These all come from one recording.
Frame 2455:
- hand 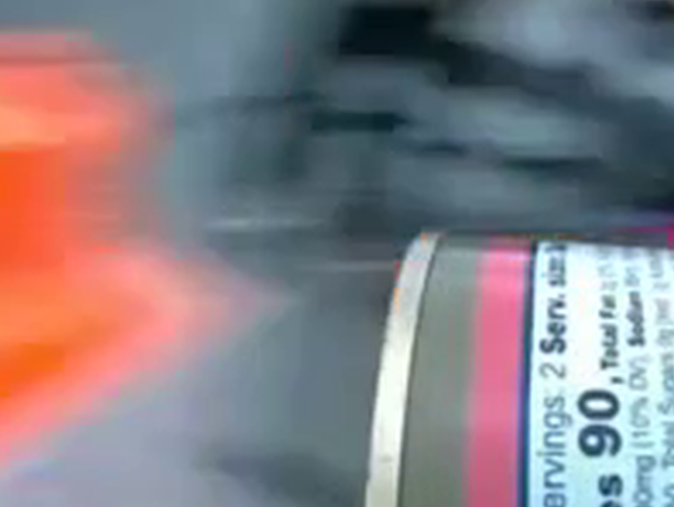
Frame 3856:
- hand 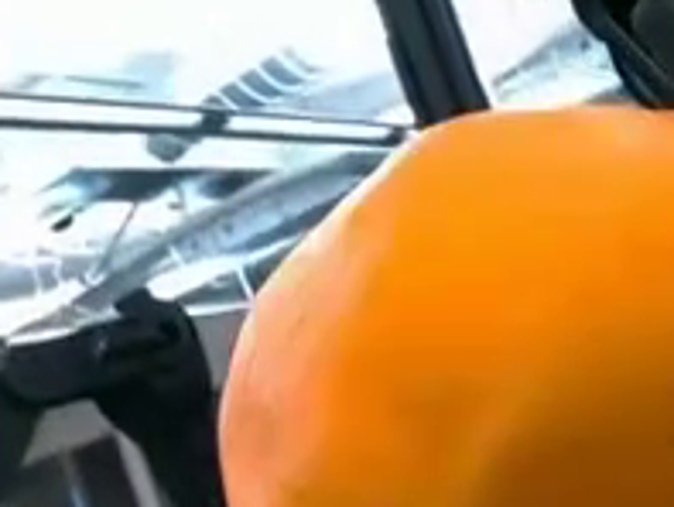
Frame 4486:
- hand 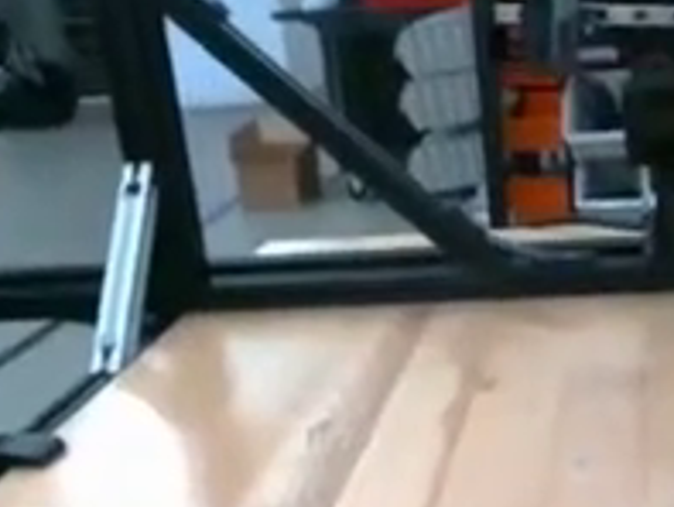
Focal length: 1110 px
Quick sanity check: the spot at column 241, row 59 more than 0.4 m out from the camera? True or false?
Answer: True
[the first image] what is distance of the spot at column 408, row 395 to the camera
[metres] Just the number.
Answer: 0.090
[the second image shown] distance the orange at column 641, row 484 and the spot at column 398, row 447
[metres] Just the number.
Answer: 0.016
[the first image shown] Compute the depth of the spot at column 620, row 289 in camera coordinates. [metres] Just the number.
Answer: 0.097
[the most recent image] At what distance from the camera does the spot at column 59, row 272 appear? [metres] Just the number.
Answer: 0.900
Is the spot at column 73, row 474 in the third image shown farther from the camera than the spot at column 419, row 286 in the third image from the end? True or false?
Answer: True
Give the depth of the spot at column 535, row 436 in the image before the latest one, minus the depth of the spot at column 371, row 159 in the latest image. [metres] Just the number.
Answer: -0.719
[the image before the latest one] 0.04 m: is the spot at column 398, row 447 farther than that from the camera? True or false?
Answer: True
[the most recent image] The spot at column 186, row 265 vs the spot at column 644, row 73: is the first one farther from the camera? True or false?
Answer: True
